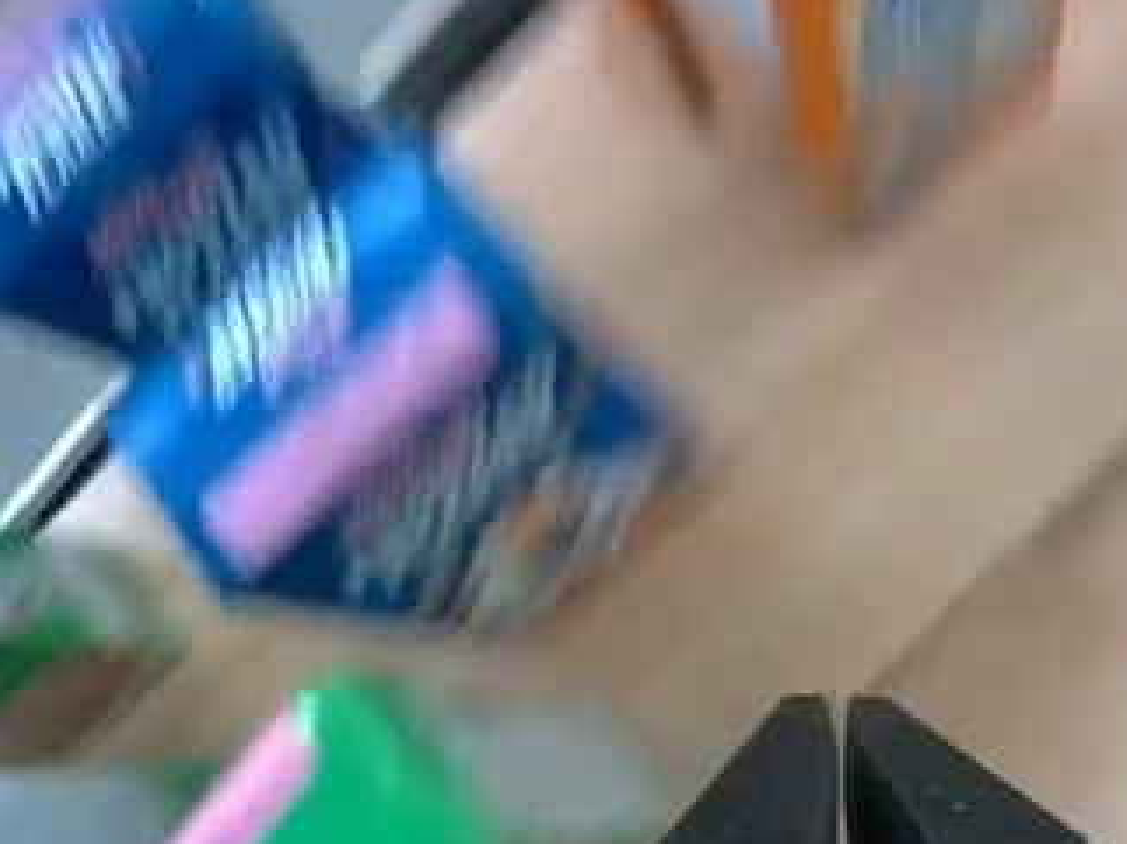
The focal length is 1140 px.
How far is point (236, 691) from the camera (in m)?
0.31
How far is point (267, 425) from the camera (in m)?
0.17
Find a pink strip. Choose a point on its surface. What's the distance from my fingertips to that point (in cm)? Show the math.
Where the fingertips would meet: at (839, 745), depth: about 11.0 cm
Pink strip: at (432, 355), depth: about 17.2 cm
Ahead = object depth - fingertip depth = 17.2 - 11.0 = 6.2 cm
Right of the fingertips: about -5.6 cm
Down from the fingertips: about -4.8 cm
Distance = sqrt(ahead^2 + right^2 + down^2) = sqrt(6.2^2 + (-5.6)^2 + (-4.8)^2) = 9.6 cm
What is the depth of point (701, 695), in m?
0.28
